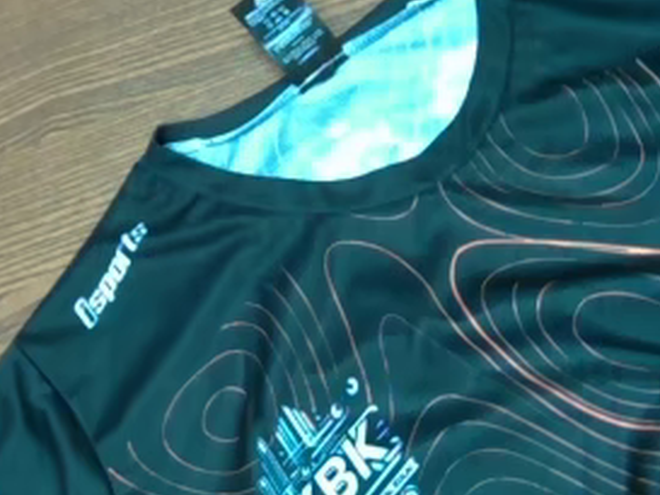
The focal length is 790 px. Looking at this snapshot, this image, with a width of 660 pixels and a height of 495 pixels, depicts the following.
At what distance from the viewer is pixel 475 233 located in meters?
0.357

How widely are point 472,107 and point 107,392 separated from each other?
0.720ft

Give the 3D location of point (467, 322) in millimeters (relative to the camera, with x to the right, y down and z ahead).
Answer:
(59, 33, 345)

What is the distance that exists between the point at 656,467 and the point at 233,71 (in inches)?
10.56

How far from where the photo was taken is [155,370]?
368 mm

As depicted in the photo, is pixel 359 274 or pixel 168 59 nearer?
pixel 359 274

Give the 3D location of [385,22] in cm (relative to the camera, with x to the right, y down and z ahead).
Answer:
(2.7, -11.2, 39.6)

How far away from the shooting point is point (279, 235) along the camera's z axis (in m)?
0.376

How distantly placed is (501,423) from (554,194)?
0.103 m

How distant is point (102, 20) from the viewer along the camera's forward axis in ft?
1.432

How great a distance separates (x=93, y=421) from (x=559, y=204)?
0.777 ft

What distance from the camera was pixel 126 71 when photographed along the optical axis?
0.423 m

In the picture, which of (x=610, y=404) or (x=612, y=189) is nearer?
(x=610, y=404)

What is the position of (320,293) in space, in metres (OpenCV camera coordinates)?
(-0.005, 0.021, 0.363)

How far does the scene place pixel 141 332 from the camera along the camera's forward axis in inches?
14.77

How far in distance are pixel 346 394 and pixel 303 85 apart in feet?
0.509

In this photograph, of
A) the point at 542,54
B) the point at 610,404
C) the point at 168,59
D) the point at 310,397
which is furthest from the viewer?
the point at 168,59

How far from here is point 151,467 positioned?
1.162 ft

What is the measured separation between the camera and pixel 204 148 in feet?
1.303

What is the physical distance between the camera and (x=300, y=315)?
1.186 feet

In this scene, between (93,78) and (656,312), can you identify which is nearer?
(656,312)

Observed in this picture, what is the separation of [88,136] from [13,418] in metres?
0.153

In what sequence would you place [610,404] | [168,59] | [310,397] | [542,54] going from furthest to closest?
[168,59] → [542,54] → [310,397] → [610,404]
